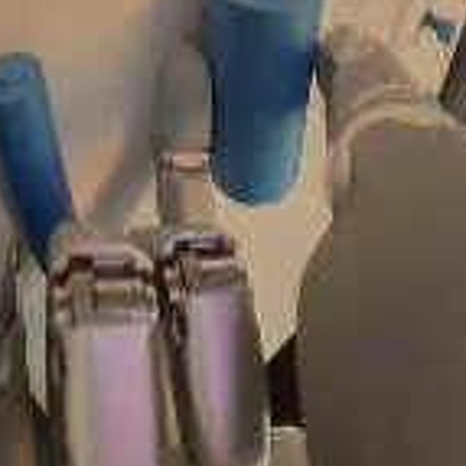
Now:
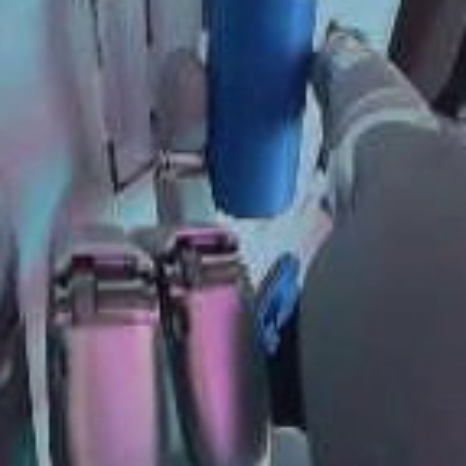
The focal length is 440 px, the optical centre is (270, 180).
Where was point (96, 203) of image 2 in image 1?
hidden
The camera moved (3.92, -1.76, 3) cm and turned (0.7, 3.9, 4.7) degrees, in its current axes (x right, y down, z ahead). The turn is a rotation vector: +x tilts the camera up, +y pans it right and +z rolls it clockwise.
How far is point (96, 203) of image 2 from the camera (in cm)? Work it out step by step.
Same point in image 1: hidden, so can't triangulate
Estimated depth: about 14.9 cm
